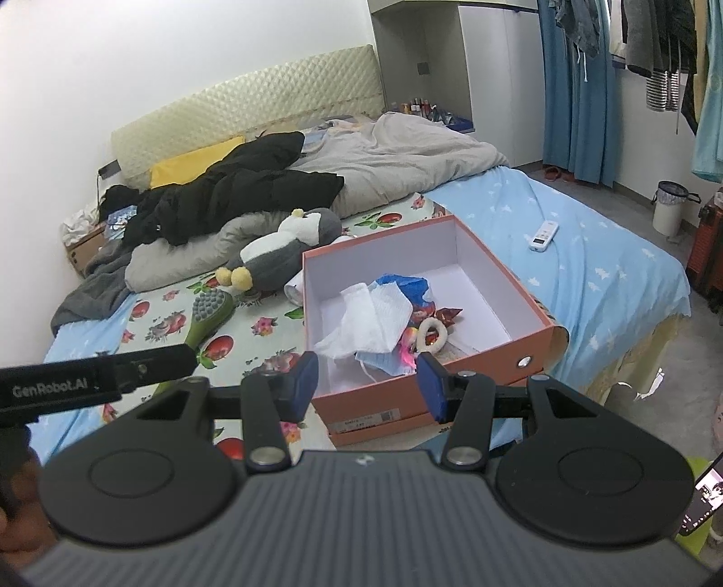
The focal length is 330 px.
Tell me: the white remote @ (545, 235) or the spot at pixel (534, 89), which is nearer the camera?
the white remote @ (545, 235)

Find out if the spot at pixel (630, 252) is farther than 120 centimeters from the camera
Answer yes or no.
no

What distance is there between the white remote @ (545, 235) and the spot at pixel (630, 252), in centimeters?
roughly 22.5 centimeters

